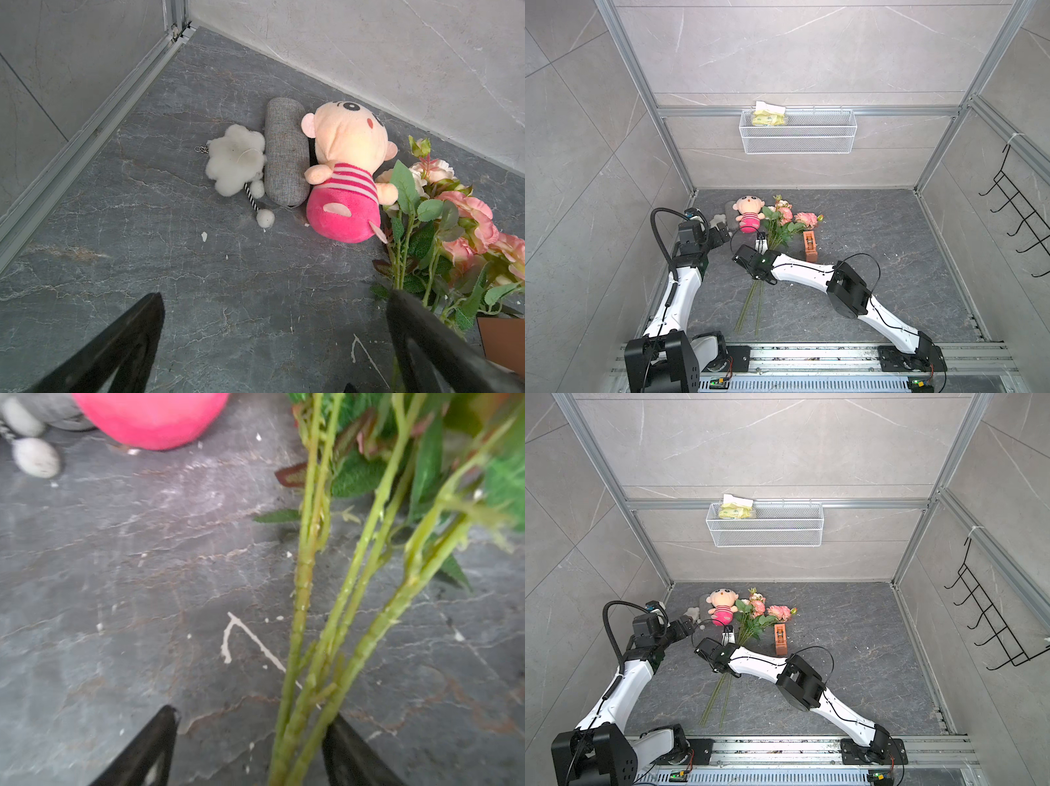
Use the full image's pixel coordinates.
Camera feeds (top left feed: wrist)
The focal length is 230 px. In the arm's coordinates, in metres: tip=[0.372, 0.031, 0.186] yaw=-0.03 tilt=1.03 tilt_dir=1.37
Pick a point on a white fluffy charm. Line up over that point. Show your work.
White fluffy charm: pixel (234, 158)
Going straight down, the gripper lands at: (229, 318)
Offset right in the image ≈ -0.014 m (measured parallel to the ground, though from here the point appears right of the landing spot)
Offset up in the image ≈ 0.158 m
Image right, in the arm's axes = (cos(yaw), sin(yaw)) = (cos(-0.03), sin(-0.03)) = (1.000, -0.030)
Image up, in the arm's axes = (-sin(yaw), cos(yaw)) = (0.030, 1.000)
Move = offset right × image right + offset up × image up = -0.014 × (1.000, -0.030) + 0.158 × (0.030, 1.000) = (-0.009, 0.158) m
Goal = tip + move = (0.372, 0.031) + (-0.009, 0.158) = (0.363, 0.189) m
Distance to move = √((-0.009)² + 0.158²) = 0.158 m
Lined up already (within 0.02 m)? 0.158 ≥ 0.02, so no
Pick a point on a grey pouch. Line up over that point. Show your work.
Grey pouch: pixel (285, 151)
Going straight down, the gripper lands at: (229, 318)
Offset right in the image ≈ 0.051 m
Offset up in the image ≈ 0.178 m
Image right, in the arm's axes = (cos(yaw), sin(yaw)) = (cos(-0.03), sin(-0.03)) = (1.000, -0.030)
Image up, in the arm's axes = (-sin(yaw), cos(yaw)) = (0.030, 1.000)
Move = offset right × image right + offset up × image up = 0.051 × (1.000, -0.030) + 0.178 × (0.030, 1.000) = (0.056, 0.176) m
Goal = tip + move = (0.372, 0.031) + (0.056, 0.176) = (0.428, 0.207) m
Distance to move = √(0.056² + 0.176²) = 0.185 m
Lined up already (within 0.02 m)? 0.185 ≥ 0.02, so no
